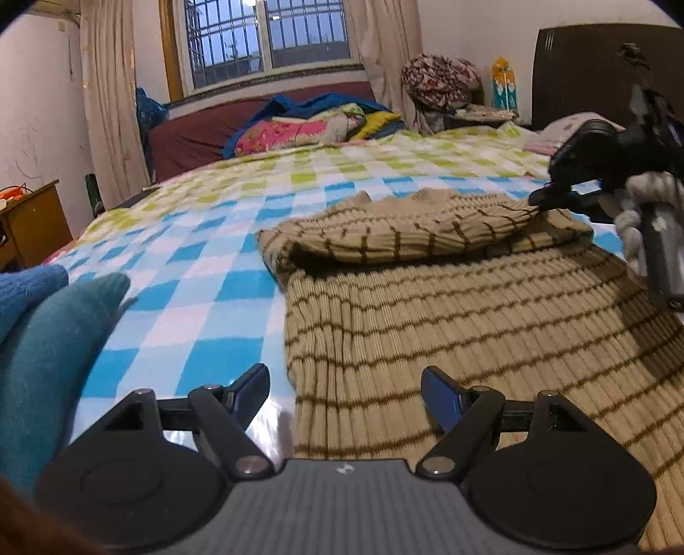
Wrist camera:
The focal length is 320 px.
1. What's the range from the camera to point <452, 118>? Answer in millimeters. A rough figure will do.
Approximately 1560 millimeters.
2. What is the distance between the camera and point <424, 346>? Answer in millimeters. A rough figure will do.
Approximately 195 millimeters.
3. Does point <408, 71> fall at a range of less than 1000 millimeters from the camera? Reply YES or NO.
NO.
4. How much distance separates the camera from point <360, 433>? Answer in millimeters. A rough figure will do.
Approximately 153 millimeters.
